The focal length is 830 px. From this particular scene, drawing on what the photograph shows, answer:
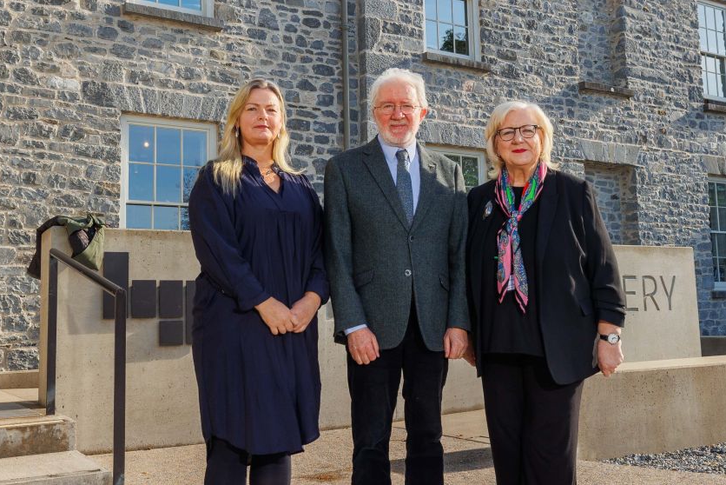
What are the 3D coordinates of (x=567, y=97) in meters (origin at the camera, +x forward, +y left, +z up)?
(11.91, -2.97, 2.10)

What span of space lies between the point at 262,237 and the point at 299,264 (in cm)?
17

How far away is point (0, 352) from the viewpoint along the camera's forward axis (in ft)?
25.9

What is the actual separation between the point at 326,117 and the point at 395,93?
22.5 feet

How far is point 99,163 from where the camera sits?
336 inches

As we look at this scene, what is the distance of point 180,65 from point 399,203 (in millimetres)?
6537

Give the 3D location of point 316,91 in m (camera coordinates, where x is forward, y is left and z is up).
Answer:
(9.95, 0.56, 1.82)

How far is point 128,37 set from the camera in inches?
347

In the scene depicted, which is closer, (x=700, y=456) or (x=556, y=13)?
(x=700, y=456)

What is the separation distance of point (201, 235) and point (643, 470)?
323 centimetres

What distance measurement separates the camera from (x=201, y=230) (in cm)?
298

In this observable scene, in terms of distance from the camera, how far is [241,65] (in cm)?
942

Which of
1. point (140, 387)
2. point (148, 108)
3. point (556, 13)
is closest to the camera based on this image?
point (140, 387)

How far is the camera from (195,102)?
908cm

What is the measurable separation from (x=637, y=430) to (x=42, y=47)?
661 cm

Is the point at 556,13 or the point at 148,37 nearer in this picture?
the point at 148,37

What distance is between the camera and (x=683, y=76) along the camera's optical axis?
13.3 m

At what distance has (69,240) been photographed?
543 centimetres

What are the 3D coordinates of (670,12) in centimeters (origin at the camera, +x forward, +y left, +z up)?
(1333, -503, 376)

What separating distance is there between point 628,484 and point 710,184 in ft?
33.7

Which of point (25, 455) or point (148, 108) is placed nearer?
point (25, 455)

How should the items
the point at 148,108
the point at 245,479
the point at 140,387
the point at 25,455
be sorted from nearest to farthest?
1. the point at 245,479
2. the point at 25,455
3. the point at 140,387
4. the point at 148,108

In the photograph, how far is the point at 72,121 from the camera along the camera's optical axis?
8.43 m
